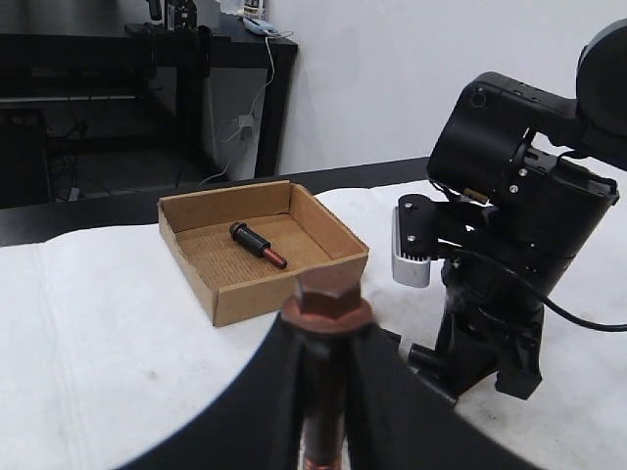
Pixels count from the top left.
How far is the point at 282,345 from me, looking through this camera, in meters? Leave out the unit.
0.10

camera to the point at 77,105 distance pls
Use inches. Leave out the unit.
98

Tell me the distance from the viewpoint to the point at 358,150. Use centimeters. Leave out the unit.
124

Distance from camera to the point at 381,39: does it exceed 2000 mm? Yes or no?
No.

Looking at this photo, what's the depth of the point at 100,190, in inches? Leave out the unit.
74

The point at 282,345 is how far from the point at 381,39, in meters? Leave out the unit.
1.08

